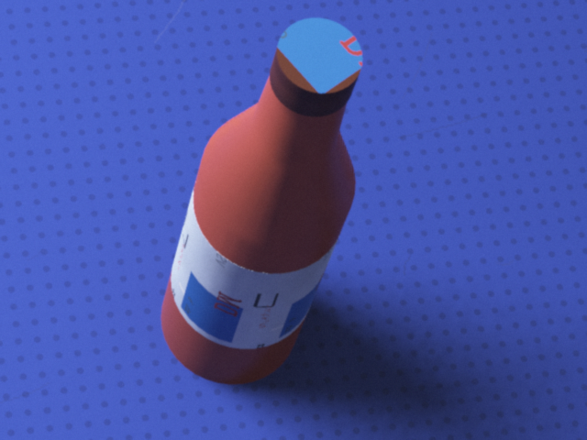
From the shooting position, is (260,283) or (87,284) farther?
(87,284)

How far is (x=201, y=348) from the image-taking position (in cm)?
94.6

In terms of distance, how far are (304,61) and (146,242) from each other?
0.236 meters

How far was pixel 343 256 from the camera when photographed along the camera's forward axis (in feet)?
3.303

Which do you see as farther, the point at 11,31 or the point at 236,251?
the point at 11,31

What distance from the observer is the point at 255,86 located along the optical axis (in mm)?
1038

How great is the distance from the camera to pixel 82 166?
1.005 meters

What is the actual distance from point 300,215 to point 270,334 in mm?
101

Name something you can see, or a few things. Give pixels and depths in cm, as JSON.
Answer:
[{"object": "bottle", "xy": [266, 213], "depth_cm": 83.7}]

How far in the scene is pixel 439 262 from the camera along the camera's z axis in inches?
39.88

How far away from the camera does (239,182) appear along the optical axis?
83.5cm

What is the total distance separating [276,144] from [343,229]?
0.206 metres

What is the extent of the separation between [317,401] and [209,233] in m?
0.138

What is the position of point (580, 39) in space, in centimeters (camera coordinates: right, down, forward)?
(13.6, -8.6, 107.7)

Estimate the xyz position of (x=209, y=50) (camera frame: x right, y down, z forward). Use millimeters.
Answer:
(-39, -78, 1042)

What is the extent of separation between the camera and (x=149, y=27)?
1.042 m

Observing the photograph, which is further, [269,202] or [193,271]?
[193,271]

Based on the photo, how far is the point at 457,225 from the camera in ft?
3.355
